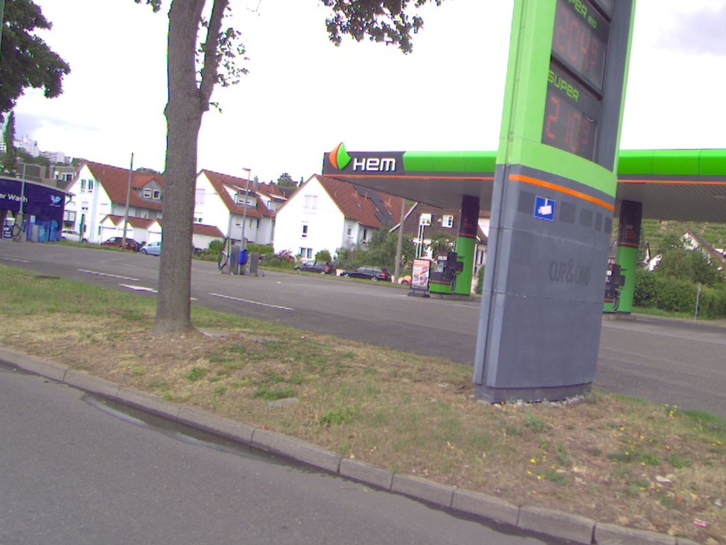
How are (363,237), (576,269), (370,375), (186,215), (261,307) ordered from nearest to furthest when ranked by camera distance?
(576,269) → (370,375) → (186,215) → (261,307) → (363,237)

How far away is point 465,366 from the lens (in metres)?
9.18

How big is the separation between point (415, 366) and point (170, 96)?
460 cm

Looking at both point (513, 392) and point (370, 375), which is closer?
point (513, 392)

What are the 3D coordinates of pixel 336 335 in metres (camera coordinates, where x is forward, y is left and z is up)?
(12.24, 0.44, -1.10)

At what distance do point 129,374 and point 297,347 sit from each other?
7.03 feet

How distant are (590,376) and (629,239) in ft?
61.8

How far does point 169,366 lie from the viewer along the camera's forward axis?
7.86 meters

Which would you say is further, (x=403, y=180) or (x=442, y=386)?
(x=403, y=180)

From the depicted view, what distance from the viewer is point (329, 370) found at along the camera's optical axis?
7544mm

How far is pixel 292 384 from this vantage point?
709 centimetres

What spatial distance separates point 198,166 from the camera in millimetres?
9445

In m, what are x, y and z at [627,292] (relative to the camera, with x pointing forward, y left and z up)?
(24.42, -10.21, -0.75)

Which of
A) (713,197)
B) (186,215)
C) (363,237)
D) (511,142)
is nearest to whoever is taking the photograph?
(511,142)

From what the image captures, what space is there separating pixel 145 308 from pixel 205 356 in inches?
185

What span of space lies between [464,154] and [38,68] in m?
13.8

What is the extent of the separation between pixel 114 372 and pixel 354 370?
261 centimetres

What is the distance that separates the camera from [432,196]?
31131 mm

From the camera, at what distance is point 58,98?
74.0 ft

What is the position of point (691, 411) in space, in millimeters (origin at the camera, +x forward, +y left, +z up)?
(8130, -4313, -1760)

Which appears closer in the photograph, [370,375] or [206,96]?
[370,375]

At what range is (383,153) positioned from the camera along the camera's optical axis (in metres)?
27.1

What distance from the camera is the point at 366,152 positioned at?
91.0ft
